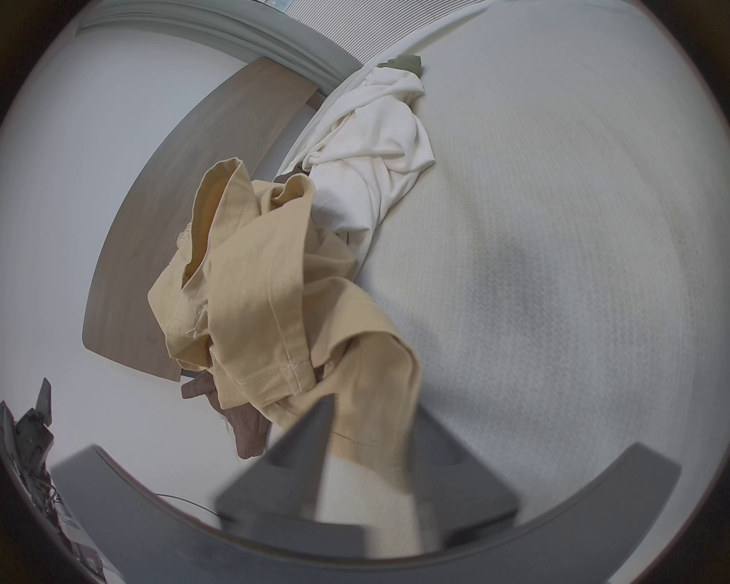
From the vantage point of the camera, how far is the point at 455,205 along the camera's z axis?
0.090m

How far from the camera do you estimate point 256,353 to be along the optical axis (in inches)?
3.52

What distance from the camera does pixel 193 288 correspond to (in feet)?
0.329

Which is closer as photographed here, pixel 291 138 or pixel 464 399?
pixel 464 399

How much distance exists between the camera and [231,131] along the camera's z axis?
1.766 ft

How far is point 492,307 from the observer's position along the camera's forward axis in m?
0.064

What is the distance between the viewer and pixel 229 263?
0.080 m

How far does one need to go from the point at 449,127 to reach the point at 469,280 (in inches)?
4.51

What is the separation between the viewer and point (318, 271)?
105mm

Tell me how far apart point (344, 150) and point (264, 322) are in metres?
0.137

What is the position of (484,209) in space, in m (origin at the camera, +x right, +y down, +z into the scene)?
(0.055, -0.038, 0.077)

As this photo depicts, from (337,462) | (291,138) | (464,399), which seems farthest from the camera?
(291,138)

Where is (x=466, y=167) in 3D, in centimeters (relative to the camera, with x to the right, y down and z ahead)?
(5.6, -6.9, 8.9)

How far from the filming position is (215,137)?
504 mm

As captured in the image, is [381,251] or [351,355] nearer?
[351,355]

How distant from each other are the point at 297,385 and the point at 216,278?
71mm

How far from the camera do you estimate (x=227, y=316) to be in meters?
0.074

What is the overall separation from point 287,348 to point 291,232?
0.056 m

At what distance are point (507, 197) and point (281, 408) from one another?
168 mm

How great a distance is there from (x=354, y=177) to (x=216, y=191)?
115mm

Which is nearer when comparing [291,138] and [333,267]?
[333,267]

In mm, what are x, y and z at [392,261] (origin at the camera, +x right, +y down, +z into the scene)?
(16, -18, 110)

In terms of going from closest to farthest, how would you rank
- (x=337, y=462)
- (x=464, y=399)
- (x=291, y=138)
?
(x=464, y=399), (x=337, y=462), (x=291, y=138)
